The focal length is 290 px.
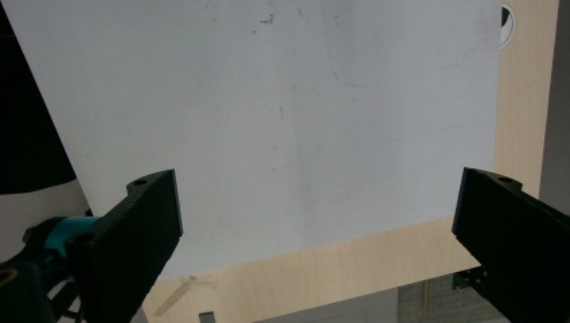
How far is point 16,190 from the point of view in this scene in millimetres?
465

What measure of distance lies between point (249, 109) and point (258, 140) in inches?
1.46

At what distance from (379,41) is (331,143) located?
126 millimetres

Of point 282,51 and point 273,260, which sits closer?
point 282,51

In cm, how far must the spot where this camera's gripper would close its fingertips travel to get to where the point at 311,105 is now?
23.6

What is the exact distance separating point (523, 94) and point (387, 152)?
209 mm

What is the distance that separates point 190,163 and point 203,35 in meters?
0.14

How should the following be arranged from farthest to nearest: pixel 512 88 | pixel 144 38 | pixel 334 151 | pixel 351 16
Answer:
pixel 512 88 > pixel 334 151 > pixel 351 16 > pixel 144 38

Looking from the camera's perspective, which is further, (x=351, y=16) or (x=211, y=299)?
(x=211, y=299)

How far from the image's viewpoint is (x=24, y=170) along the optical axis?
43.5 cm

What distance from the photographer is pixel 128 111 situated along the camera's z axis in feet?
1.02

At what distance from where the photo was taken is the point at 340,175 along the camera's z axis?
1.206 feet

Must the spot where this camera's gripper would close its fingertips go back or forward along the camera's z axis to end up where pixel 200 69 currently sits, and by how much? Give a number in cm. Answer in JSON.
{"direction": "forward", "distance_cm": 19.6}

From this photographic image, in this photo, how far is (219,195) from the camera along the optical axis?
35.4 cm

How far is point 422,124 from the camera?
362mm

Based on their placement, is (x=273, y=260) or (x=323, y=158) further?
(x=273, y=260)

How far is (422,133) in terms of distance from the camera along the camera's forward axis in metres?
0.37

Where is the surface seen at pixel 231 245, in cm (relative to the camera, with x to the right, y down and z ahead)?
(-6.8, 10.9, 37.6)

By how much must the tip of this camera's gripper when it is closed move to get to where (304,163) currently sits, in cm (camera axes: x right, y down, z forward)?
(1.5, -0.4, 24.4)

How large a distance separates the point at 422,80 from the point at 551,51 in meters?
0.19

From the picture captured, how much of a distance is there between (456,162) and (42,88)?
1.599 feet

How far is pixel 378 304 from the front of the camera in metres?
1.39

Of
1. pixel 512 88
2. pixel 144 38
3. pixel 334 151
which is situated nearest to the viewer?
pixel 144 38

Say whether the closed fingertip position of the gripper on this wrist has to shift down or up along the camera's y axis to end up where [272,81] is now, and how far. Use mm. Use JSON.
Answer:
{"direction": "up", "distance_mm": 94}

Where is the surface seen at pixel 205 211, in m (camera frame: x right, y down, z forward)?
(-0.097, 0.062, 0.358)

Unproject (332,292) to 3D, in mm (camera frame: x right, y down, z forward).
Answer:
(74, 203, 449)

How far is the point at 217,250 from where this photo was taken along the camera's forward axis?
1.233 ft
